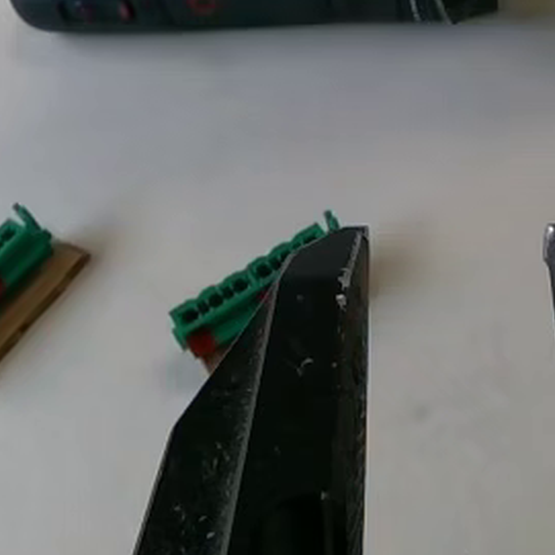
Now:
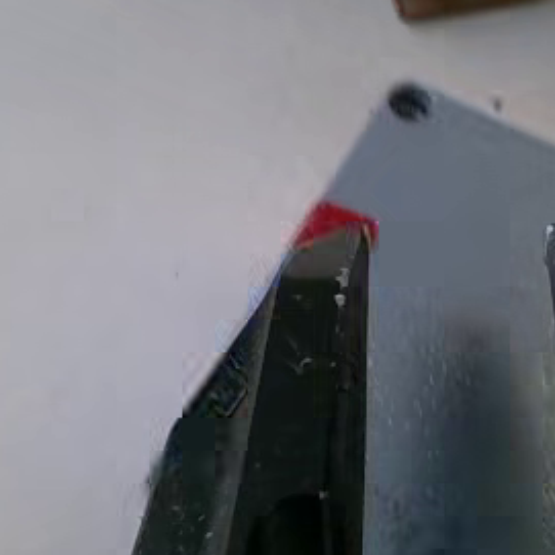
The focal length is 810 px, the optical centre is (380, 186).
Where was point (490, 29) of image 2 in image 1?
hidden
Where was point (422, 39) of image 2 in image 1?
hidden
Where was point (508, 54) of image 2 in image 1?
hidden
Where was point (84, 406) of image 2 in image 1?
out of view
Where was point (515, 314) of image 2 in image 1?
out of view
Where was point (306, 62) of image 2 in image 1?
[134, 491]
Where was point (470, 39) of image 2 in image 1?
hidden
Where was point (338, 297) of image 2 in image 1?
on the gripper
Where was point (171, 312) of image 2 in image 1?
out of view
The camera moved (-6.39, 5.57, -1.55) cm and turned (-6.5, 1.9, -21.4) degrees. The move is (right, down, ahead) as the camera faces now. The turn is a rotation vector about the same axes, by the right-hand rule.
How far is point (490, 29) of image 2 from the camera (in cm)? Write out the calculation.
In image 1: hidden, so can't triangulate
Depth by eye ≈ 22.3 cm
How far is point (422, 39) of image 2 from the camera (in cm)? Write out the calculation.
In image 1: hidden, so can't triangulate
Depth by eye ≈ 21.8 cm
